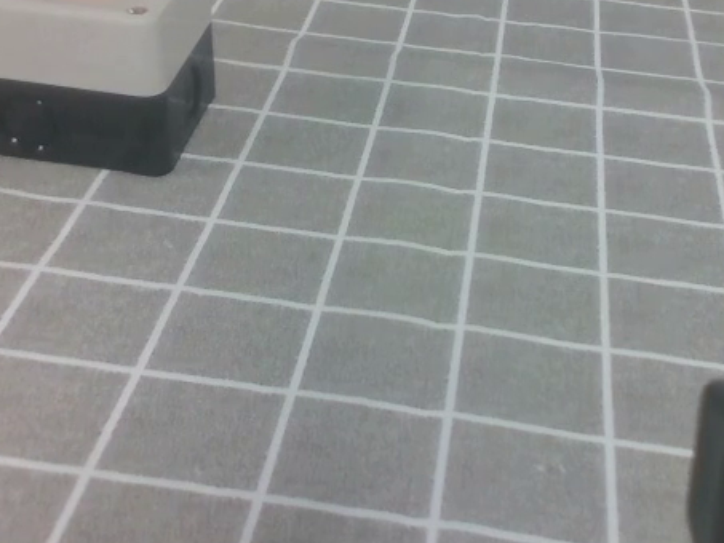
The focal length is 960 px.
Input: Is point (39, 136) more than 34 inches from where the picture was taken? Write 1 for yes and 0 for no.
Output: 0
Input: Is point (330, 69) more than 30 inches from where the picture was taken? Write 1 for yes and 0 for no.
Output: 0
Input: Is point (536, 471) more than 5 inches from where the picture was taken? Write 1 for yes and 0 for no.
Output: 1
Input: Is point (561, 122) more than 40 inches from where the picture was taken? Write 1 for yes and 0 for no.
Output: 0
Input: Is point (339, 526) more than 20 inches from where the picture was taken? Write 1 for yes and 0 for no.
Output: 0
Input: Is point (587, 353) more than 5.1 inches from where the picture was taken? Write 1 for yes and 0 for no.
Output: 1
